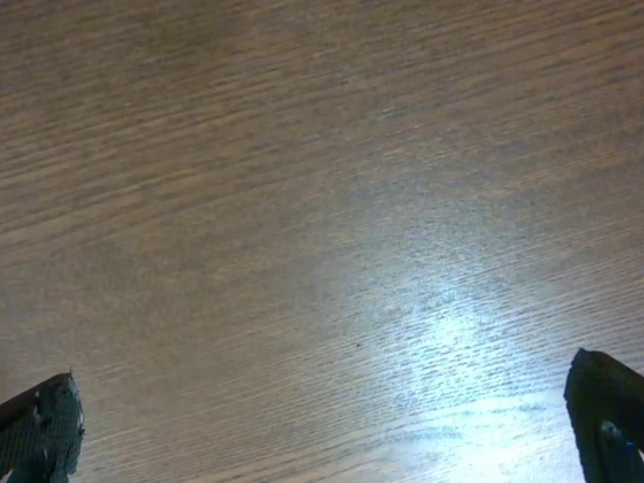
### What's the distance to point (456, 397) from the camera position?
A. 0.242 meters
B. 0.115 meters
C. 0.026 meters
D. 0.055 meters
A. 0.242 meters

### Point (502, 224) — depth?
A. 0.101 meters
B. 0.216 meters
B. 0.216 meters

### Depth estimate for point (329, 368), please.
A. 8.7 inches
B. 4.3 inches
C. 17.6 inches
A. 8.7 inches

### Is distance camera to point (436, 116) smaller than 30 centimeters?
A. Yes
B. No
A. Yes

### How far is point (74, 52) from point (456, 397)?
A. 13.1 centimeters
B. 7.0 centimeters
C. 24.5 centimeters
C. 24.5 centimeters

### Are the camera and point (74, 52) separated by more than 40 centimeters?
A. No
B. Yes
A. No

